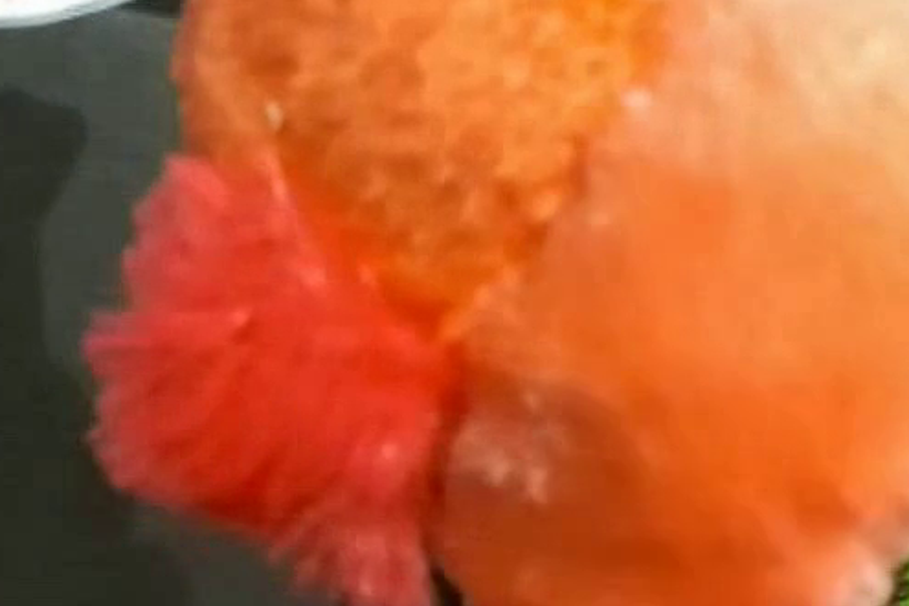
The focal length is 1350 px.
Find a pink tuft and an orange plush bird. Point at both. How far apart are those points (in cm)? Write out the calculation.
Pink tuft: pixel (274, 379), depth ≈ 12.1 cm
Orange plush bird: pixel (568, 333), depth ≈ 11.4 cm
Offset in the image plane ≈ 2.5 cm
Depth offset = 12.1 − 11.4 = 0.7 cm
Straight-line distance = √(offset in the image plane² + depth offset²) = √(2.5² + 0.7²) = 2.6 cm
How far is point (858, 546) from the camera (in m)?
0.121
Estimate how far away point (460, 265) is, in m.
0.117
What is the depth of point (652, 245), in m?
0.111
